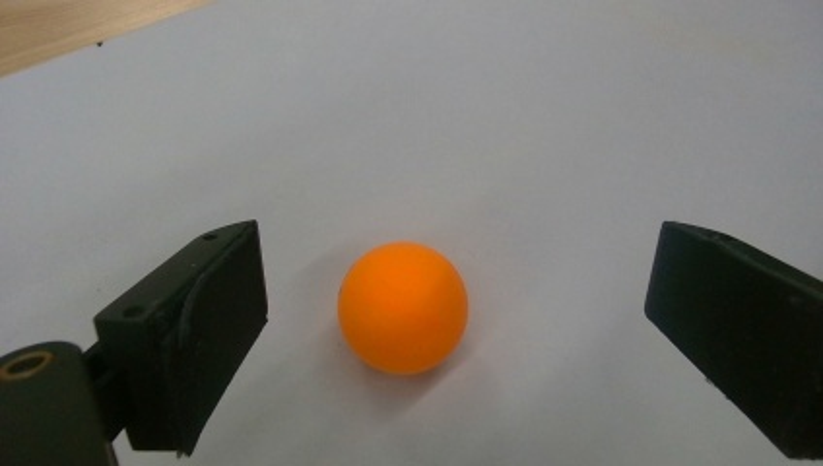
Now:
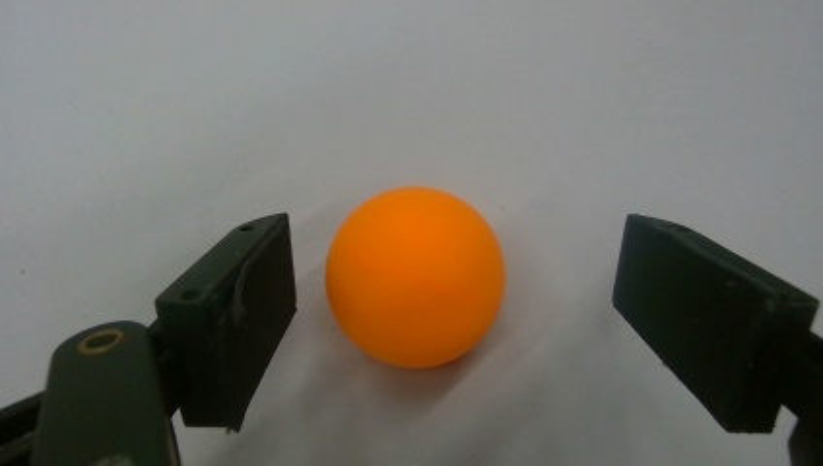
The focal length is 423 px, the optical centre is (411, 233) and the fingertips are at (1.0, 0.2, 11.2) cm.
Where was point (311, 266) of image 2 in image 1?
[322, 295]
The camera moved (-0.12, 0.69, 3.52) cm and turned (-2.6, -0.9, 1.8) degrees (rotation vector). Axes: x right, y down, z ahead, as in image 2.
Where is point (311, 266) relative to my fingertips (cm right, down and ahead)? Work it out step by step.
Match in image 1: (322, 295)
Lens distortion: small
Corrected for the turn = (322, 295) rotated by (2.6, 0.9, -1.8) degrees = (331, 278)
Parallax in x = 331 - 311 = 20 px
Pixels from centre = 331 - 411 = -80 px
Depth = (focal length * move right - pixels from centre * move ahead) / parallax = (423 * (-0.12) - (-80) * 3.52) / 20 = (-50.76 - (-281.6)) / 20 = 230.84 / 20 = 11.5 cm
Right of the camera = (x - centre x) * depth / focal length = (311 - 411) * 11.5 / 423 = -2.7 cm
Down from the camera = (y - centre y) * depth / focal length = (266 - 233) * 11.5 / 423 = 0.9 cm
From the fingertips = (right, down, depth) - fingertips = (-2.7, 0.9, 11.5) - (1.0, 0.2, 11.2) = (-3.7, 0.7, 0.3) cm
Would the fingertips close on that exact spot? maybe
